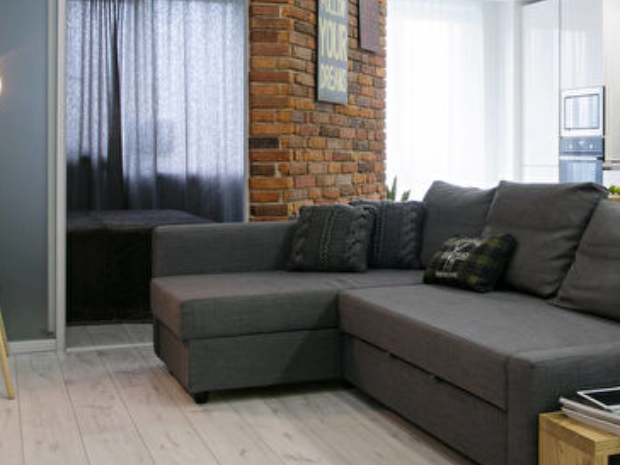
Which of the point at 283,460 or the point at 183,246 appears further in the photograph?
the point at 183,246

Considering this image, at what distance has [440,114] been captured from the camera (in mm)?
8181

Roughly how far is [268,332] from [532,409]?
1610 millimetres

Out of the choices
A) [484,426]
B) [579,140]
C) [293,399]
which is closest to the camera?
[484,426]

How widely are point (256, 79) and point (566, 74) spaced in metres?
3.31

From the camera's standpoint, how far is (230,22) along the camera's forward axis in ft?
17.2

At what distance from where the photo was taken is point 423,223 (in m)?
4.56

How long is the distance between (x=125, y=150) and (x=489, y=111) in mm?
4231

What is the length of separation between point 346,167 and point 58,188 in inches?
66.4

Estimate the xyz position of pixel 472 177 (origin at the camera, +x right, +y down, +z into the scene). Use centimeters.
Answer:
(149, -50, 836)

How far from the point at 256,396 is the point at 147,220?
153 centimetres

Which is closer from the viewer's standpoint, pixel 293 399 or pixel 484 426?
pixel 484 426

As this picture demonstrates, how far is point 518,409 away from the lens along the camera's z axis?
2571 millimetres

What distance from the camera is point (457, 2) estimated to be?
8.12 meters

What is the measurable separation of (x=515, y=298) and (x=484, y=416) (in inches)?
34.3

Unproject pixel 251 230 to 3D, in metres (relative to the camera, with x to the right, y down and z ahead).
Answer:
(-0.28, -0.01, 4.62)

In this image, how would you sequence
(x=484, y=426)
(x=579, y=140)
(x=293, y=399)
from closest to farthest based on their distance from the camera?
(x=484, y=426)
(x=293, y=399)
(x=579, y=140)

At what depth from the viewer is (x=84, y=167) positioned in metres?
5.08

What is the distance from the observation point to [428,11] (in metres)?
8.07

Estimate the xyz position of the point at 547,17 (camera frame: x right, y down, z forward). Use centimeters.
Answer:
(203, -183, 764)

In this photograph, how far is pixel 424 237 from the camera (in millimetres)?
4509

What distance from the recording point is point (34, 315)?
505cm
